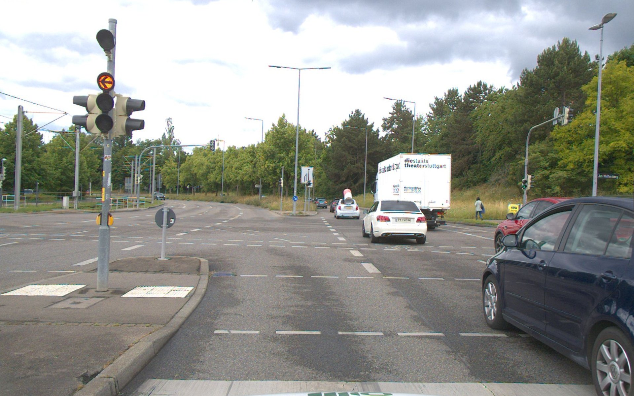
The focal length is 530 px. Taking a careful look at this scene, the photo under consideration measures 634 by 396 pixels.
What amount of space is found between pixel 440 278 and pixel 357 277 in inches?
62.6

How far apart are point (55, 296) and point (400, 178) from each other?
67.5 feet

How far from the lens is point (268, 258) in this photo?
41.8ft

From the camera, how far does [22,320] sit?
20.2 feet

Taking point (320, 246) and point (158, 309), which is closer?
point (158, 309)

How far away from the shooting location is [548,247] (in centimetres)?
529

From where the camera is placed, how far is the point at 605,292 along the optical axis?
4075 mm

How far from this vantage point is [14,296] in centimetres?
756

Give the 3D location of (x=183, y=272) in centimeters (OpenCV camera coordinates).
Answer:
(-263, 140, 1007)

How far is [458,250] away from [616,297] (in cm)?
1196

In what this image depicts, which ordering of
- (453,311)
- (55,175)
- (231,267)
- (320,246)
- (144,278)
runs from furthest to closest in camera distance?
(55,175) → (320,246) → (231,267) → (144,278) → (453,311)

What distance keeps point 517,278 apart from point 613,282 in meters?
1.68

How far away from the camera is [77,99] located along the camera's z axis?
25.6ft

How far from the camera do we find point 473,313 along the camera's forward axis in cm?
707

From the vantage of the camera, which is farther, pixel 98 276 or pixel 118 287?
pixel 98 276

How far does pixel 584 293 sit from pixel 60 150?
82543 millimetres

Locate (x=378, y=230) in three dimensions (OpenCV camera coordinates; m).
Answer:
(1.83, 1.10, 17.46)

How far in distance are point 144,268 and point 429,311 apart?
5.79 meters

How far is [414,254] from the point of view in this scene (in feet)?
46.6

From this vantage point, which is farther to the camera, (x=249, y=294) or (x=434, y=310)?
(x=249, y=294)

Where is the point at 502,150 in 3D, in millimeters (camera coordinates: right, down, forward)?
(19948, -4676, 59071)

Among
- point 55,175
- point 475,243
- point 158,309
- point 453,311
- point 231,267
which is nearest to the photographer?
point 158,309

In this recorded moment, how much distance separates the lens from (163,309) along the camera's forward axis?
6.86 m
